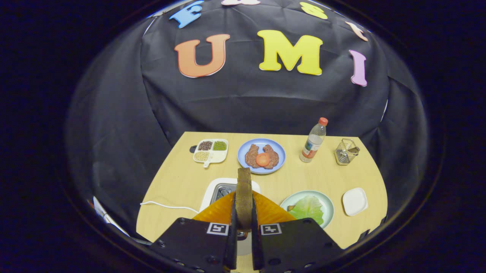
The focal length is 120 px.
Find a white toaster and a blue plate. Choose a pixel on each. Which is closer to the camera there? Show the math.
White toaster: at (218, 189), depth: about 23.8 cm
Blue plate: at (243, 151), depth: about 52.0 cm
Compare the depths: 23.8 < 52.0
Closer to the camera: white toaster
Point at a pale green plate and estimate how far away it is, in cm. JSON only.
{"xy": [325, 204], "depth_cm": 28.6}
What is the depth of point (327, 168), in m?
0.437
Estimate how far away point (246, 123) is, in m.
0.725
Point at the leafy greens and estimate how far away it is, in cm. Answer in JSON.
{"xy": [309, 209], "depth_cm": 28.3}
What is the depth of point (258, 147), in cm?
54.2
